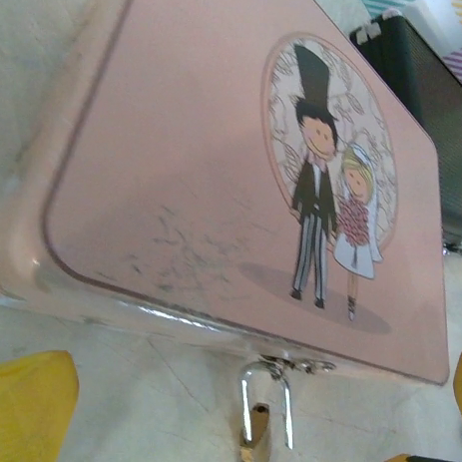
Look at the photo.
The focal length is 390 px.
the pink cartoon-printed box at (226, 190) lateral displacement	Left: 13 mm.
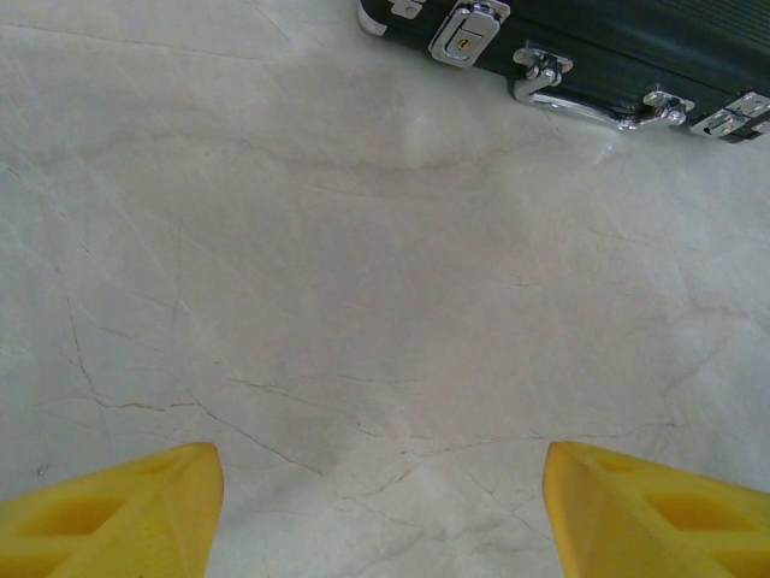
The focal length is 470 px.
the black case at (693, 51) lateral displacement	Right: 168 mm.
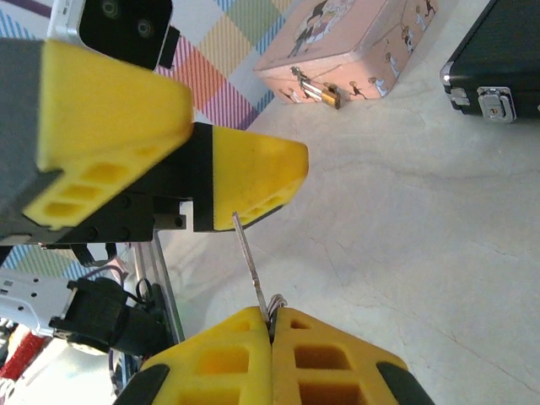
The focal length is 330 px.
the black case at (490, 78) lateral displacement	Right: 190 mm.
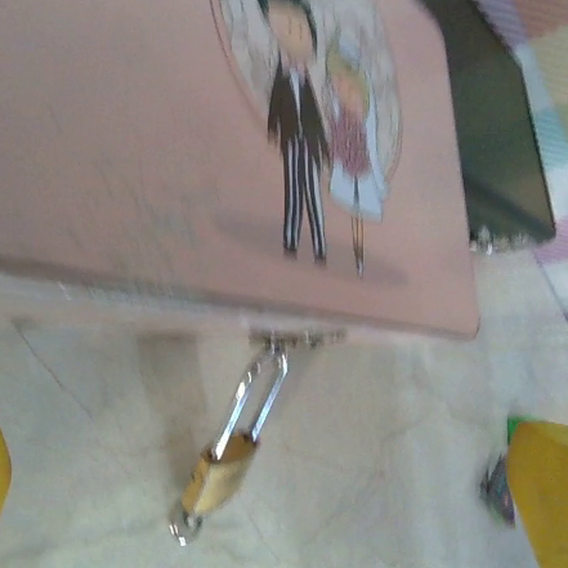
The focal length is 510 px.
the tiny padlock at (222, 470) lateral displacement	Left: 12 mm.
